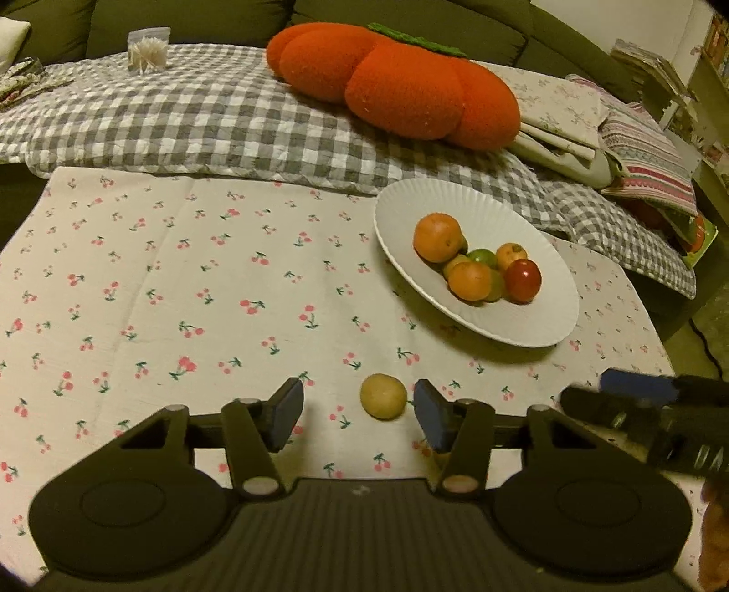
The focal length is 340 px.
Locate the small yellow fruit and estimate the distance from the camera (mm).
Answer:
(383,395), 190 mm

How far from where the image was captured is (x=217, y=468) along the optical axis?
6.14 inches

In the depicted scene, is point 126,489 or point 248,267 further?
point 248,267

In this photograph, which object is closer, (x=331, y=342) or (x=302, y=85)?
(x=331, y=342)

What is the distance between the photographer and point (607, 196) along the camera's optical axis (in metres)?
0.528

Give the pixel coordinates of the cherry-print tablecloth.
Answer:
(182, 296)

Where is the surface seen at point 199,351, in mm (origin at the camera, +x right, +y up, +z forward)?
(-102, -29, 197)

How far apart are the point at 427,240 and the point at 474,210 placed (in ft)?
0.391

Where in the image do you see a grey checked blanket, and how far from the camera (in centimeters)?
[182,118], 28.4 centimeters

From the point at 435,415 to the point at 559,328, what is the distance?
0.197 metres

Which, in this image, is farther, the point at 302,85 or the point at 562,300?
the point at 302,85

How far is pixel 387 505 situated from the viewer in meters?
0.055

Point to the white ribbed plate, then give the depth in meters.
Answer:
[537,319], 0.263 meters

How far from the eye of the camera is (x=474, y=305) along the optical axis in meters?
0.269

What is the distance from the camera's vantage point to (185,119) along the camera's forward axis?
28.5cm

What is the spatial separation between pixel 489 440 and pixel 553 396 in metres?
0.216

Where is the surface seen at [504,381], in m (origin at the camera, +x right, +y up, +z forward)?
(0.112, -0.059, 0.244)

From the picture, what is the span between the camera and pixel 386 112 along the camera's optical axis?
305 mm

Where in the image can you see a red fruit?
[523,280]

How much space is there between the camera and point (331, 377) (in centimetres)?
20.9

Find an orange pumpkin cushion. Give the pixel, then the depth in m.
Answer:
(400,86), 0.288 m

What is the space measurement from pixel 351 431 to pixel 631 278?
24.71 inches

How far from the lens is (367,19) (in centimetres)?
58.9
